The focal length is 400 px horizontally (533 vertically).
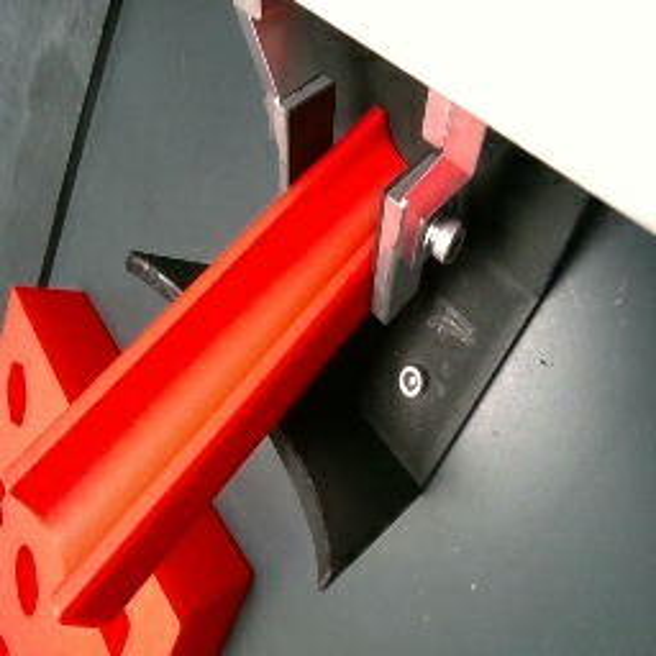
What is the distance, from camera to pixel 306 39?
0.14 metres

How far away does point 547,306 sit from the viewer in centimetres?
14.4

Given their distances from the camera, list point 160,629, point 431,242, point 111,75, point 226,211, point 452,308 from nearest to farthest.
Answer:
point 431,242 < point 452,308 < point 160,629 < point 226,211 < point 111,75

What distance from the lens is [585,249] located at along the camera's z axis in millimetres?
137

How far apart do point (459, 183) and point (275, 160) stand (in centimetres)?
12.1

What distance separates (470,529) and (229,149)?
7.62 inches

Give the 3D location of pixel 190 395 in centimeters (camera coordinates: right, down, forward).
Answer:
(-3.5, 1.3, 10.8)

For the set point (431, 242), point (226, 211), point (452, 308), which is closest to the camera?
point (431, 242)

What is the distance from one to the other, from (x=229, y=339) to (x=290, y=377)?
0.02 m

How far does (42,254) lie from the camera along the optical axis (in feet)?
1.15

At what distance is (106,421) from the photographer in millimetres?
105

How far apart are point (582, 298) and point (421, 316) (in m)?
0.06

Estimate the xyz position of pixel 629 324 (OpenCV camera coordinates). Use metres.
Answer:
(0.102, -0.002, 0.131)

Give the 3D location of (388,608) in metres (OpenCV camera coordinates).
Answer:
(0.030, 0.093, 0.178)

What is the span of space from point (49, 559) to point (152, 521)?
20.9 cm

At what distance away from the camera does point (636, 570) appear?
12.9 cm

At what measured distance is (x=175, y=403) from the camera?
0.351ft

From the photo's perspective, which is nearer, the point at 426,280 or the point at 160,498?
the point at 160,498

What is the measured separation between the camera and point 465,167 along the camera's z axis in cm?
11.7

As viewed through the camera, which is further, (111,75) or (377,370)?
(111,75)

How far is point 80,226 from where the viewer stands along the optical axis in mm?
330

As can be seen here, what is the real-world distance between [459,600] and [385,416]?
6.2 centimetres

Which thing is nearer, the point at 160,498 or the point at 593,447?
the point at 160,498
